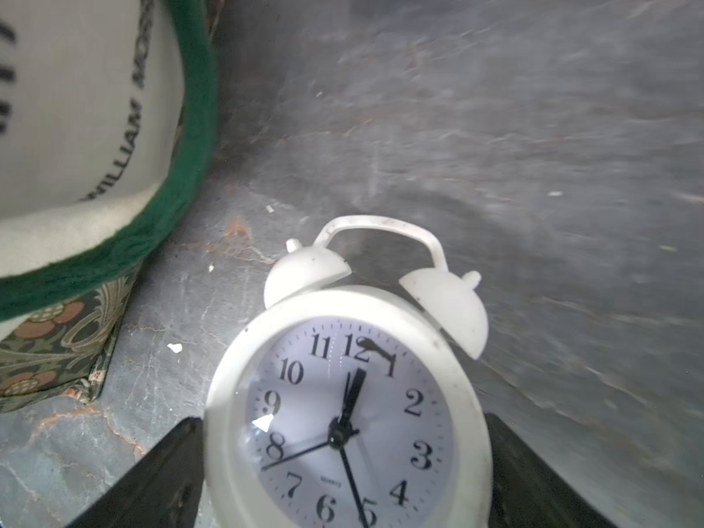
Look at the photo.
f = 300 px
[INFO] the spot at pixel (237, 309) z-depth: 18 centimeters
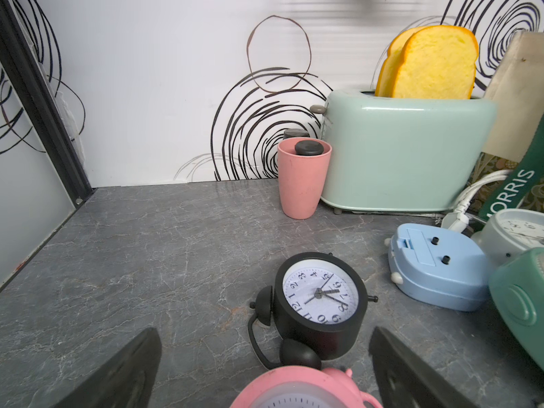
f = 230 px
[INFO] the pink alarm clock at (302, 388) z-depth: 16 centimeters
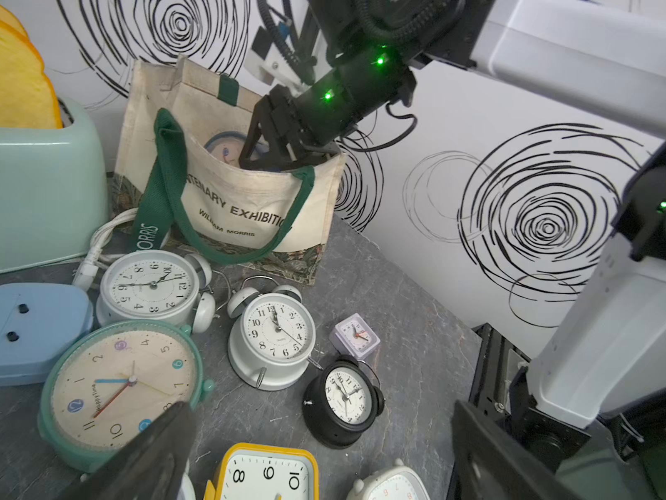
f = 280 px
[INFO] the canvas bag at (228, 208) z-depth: 36 centimeters
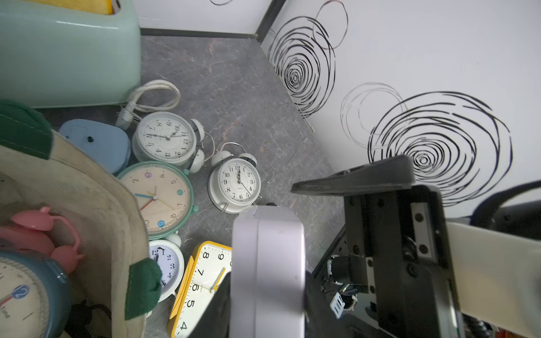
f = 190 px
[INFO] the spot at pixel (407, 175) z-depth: 12 centimeters
